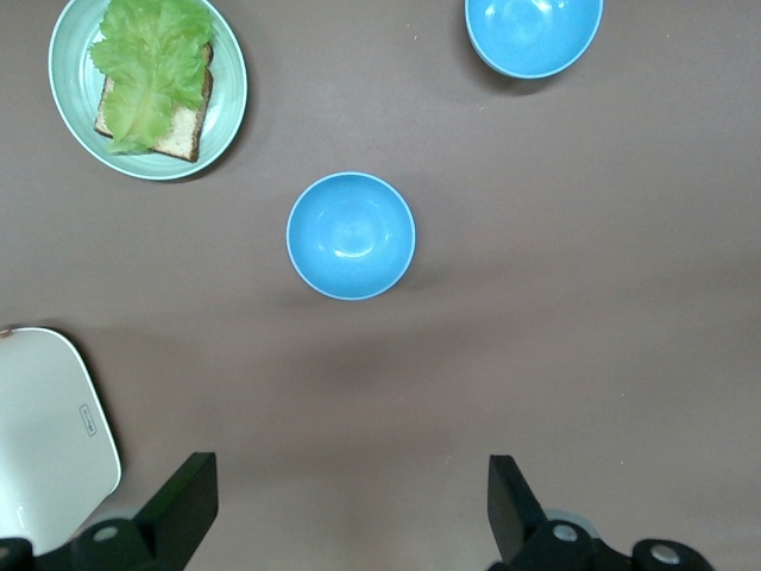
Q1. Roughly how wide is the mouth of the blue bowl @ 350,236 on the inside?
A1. 123 millimeters

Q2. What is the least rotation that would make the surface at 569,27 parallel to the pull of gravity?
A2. 46 degrees

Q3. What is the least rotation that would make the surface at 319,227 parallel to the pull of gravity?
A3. 61 degrees

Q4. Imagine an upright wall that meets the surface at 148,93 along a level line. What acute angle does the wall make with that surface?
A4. 84 degrees

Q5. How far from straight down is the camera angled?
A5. 12 degrees

